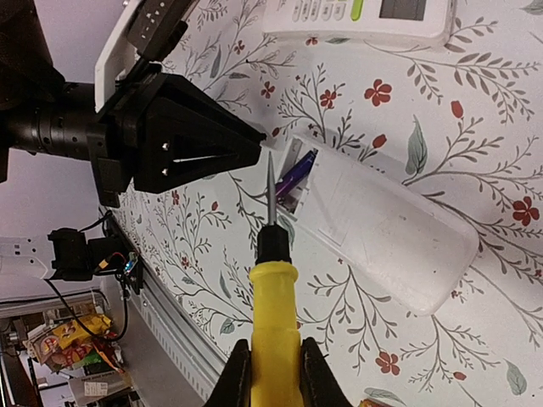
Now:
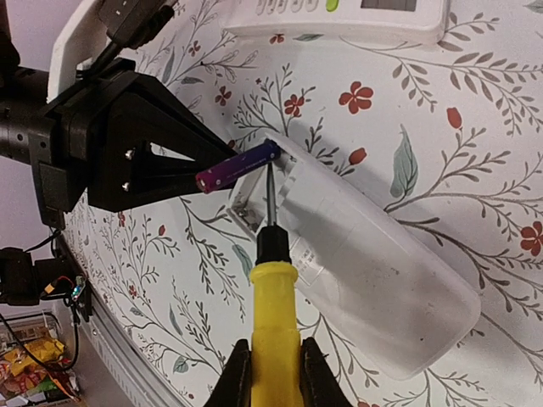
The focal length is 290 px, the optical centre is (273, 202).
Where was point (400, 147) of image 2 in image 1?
[413, 134]
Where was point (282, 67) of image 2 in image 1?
[317, 66]
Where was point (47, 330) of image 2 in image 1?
[94, 306]
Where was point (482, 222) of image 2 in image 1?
[480, 196]
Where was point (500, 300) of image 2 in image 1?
[496, 263]
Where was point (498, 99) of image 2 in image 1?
[494, 93]
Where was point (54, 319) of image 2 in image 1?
[102, 295]
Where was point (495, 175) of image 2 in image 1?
[491, 157]
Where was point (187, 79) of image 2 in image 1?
[234, 74]
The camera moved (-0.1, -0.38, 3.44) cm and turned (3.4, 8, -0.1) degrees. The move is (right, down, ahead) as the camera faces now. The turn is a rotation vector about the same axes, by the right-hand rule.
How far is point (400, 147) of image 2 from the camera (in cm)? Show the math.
Match in image 1: (413, 134)
Lens distortion: too large to triangulate
Estimated depth: about 12.0 cm
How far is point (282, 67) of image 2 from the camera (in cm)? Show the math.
Match in image 1: (317, 66)
Lens distortion: too large to triangulate
Estimated depth: about 15.5 cm
